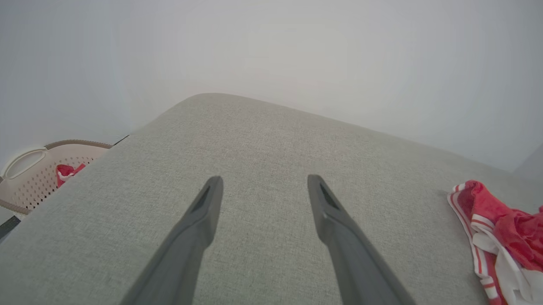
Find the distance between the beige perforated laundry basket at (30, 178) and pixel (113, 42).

Taking depth into account, the beige perforated laundry basket at (30, 178) and pixel (113, 42) are 0.455 meters apart.

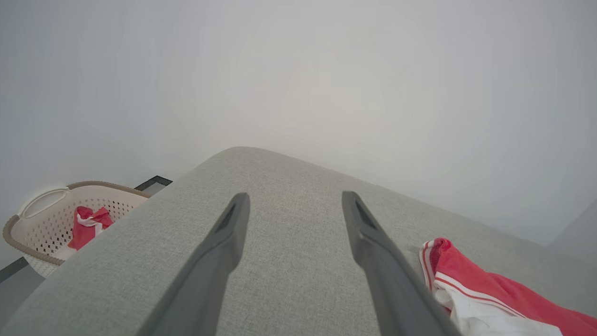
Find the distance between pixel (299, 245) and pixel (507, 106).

Taking depth into account, pixel (299, 245) and pixel (507, 106) are 0.619 meters apart.

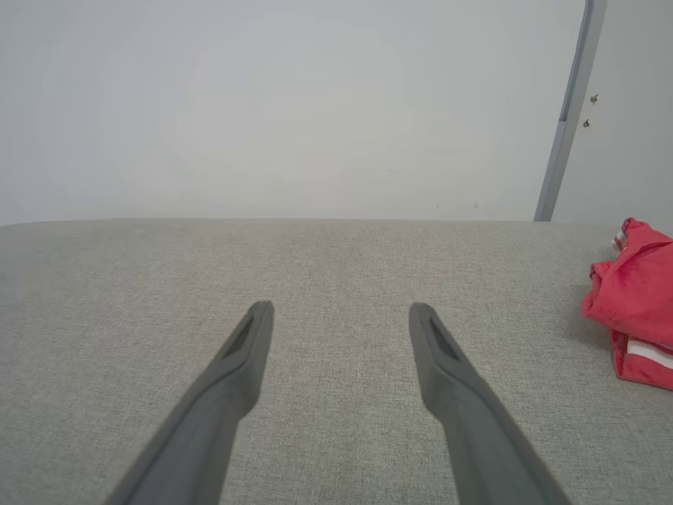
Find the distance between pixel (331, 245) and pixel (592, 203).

Taking depth into account, pixel (331, 245) and pixel (592, 203) are 0.572 meters apart.

